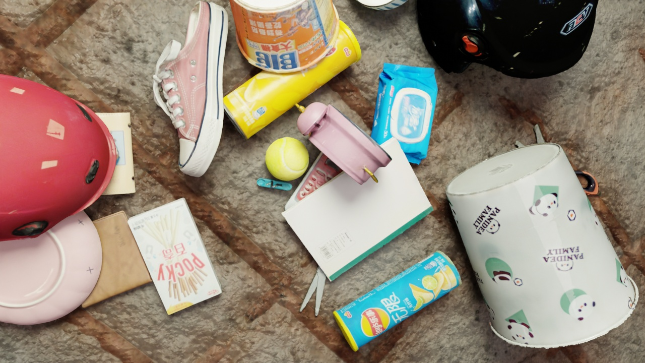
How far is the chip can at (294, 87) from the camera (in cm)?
67.7
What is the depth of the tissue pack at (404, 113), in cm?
74.0
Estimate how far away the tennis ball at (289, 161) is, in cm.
69.4
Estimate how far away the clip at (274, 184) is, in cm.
71.6
